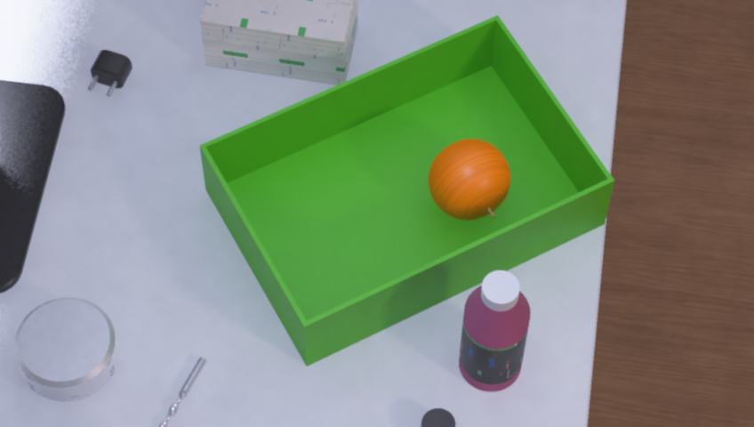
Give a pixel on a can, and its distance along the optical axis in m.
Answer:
[67, 349], 1.518 m

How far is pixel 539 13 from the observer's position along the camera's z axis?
174.2 centimetres

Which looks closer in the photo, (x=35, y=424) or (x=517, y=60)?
(x=35, y=424)

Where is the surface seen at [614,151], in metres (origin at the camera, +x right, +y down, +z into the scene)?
(0.330, -0.086, 2.512)

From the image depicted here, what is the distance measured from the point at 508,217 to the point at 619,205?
87.2cm

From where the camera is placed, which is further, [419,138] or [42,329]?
[419,138]

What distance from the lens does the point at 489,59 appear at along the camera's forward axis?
169.6 cm

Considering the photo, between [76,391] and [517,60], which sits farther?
[517,60]

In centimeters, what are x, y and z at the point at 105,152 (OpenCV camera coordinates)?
(-24.9, -5.6, 165.8)

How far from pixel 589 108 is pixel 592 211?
0.452 feet

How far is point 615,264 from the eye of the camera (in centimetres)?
242.1

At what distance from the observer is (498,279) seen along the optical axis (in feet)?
4.71

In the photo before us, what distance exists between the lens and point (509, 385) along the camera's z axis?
154.1 centimetres

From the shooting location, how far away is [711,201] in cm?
247.3

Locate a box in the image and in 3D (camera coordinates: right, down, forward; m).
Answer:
(281, 37), at (-0.087, -0.160, 1.647)

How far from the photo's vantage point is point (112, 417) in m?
1.52

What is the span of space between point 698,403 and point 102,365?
1036 millimetres

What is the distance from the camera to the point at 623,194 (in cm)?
247.7

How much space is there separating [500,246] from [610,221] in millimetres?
928
